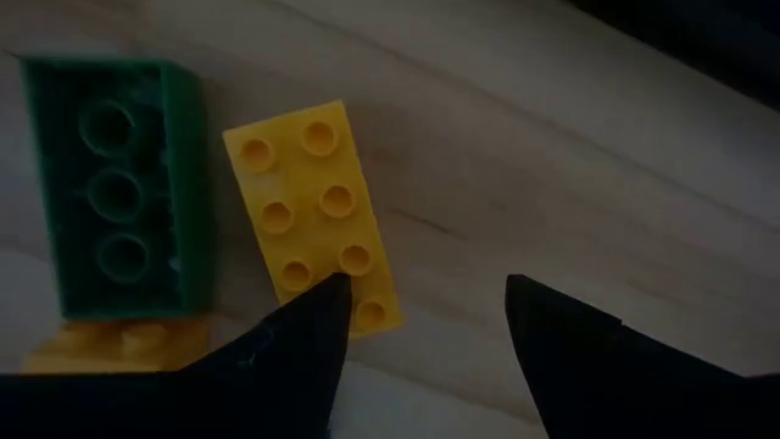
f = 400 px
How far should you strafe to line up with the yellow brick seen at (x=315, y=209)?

Compared with the fingertips, the yellow brick seen at (x=315, y=209) sits off to the side by 30 millimeters to the left.

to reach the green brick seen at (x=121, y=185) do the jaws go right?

No.

